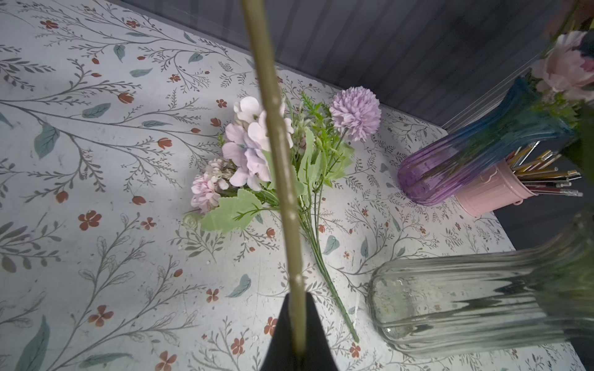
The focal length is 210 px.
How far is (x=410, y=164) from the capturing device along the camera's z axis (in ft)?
1.359

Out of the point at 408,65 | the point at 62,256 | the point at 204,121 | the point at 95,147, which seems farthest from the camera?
the point at 408,65

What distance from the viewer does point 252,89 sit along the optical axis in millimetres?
371

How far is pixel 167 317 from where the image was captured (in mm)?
183

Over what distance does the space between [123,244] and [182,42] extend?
1.037 feet

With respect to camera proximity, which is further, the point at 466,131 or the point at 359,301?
the point at 466,131

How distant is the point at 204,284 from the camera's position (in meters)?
0.206

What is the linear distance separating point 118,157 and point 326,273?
0.866 ft

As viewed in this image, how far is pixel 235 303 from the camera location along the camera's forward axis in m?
0.211

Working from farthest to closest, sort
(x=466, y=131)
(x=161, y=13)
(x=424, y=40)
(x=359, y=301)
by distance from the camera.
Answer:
1. (x=424, y=40)
2. (x=161, y=13)
3. (x=466, y=131)
4. (x=359, y=301)

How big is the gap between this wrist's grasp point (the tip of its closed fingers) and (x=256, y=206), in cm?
13.9

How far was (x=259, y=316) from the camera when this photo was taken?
215mm

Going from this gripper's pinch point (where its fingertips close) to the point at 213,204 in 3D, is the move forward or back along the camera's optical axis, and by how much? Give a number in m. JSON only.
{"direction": "forward", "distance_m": 0.118}

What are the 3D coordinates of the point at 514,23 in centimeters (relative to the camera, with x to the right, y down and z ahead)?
(49.7, -34.7, 47.4)

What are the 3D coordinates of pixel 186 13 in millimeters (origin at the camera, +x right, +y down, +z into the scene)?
(-205, -298, 383)

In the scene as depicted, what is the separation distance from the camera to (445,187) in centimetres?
38.1

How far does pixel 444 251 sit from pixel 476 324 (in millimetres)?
242

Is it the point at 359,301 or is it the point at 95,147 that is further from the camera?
the point at 359,301

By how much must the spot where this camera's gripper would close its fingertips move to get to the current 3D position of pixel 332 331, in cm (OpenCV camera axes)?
(4.1, 10.6, 14.5)

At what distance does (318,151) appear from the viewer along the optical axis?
0.255 meters

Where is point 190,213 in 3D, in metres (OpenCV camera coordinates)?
(-0.119, 0.029, 0.231)

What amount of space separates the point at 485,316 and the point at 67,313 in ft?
1.126

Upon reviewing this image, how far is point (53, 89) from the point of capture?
0.228 m

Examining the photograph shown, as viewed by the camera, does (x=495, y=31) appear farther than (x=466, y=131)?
Yes

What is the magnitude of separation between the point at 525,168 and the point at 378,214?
0.330m

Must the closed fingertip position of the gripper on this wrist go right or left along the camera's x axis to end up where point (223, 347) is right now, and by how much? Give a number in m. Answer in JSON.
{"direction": "left", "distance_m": 0.067}

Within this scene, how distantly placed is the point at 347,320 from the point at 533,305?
0.164 m
